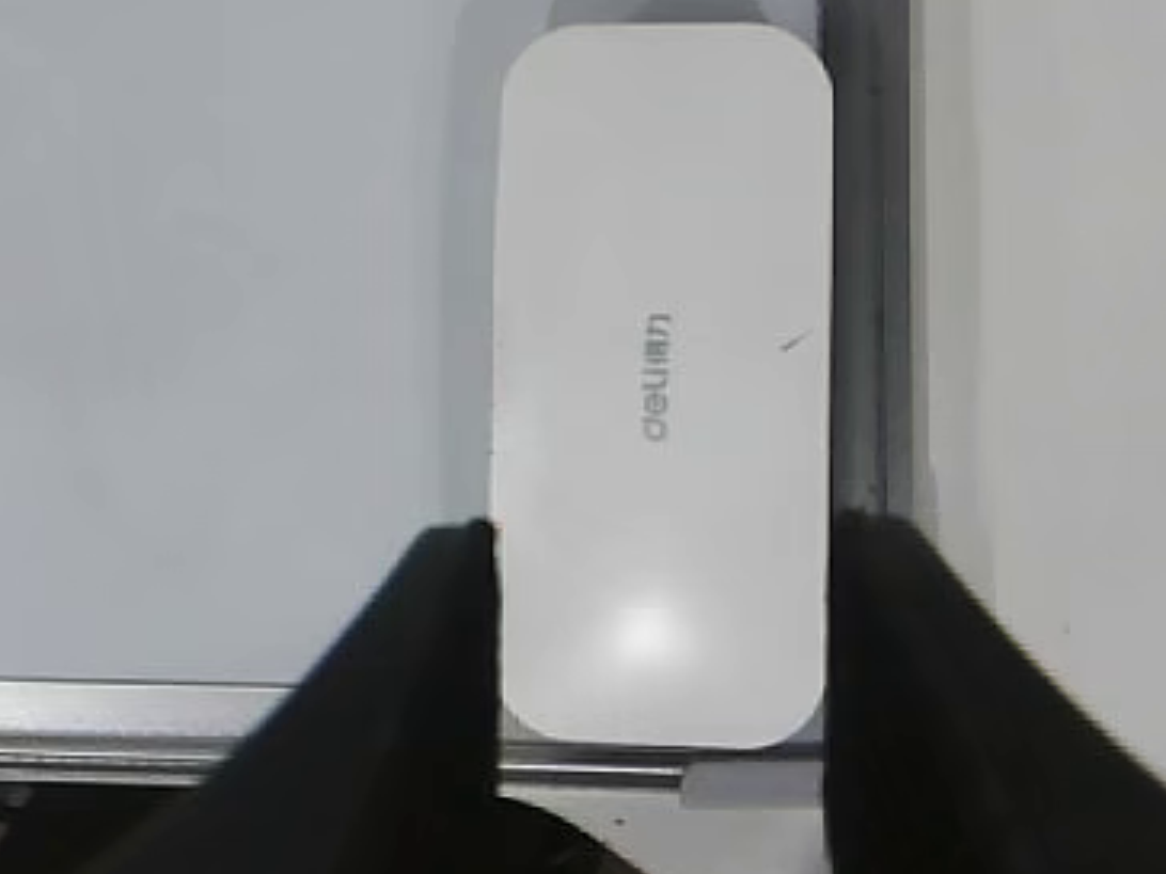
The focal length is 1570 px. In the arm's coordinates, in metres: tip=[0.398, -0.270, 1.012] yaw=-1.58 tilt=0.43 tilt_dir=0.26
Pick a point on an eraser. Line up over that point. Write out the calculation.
Eraser: pixel (661, 289)
Spot straight below the gripper: (743, 427)
Gap right in the image ≈ -0.015 m
Gap up in the image ≈ 0.025 m
Image right, in the arm's axes = (cos(yaw), sin(yaw)) = (cos(-1.58), sin(-1.58)) = (-0.009, -1.000)
Image up, in the arm's axes = (-sin(yaw), cos(yaw)) = (1.000, -0.009)
Move = gap right × image right + gap up × image up = -0.015 × (-0.009, -1.000) + 0.025 × (1.000, -0.009) = (0.025, 0.015) m
New position = tip + move = (0.398, -0.270) + (0.025, 0.015) = (0.423, -0.255) m
Length of the move = √(0.025² + 0.015²) = 0.029 m
Already lined up (within 0.02 m)? 0.029 ≥ 0.02, so no
